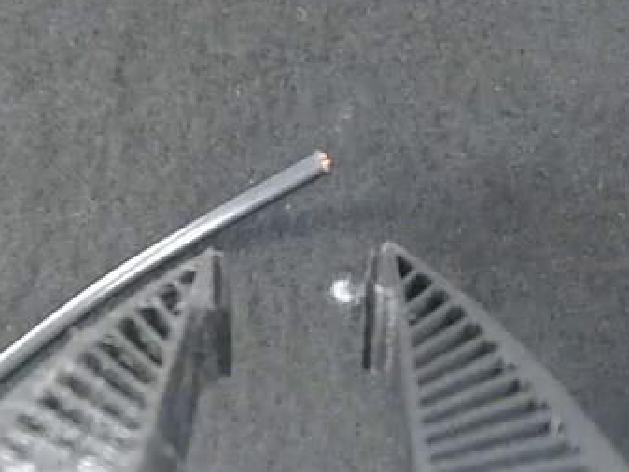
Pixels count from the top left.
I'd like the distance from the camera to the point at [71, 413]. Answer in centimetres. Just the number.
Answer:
9.9
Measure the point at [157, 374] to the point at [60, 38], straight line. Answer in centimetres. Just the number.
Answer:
12.4
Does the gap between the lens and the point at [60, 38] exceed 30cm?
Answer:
no
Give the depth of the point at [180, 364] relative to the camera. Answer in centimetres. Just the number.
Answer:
11.2
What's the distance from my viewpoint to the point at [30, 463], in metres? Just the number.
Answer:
0.092
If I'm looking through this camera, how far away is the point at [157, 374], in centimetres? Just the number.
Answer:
10.6
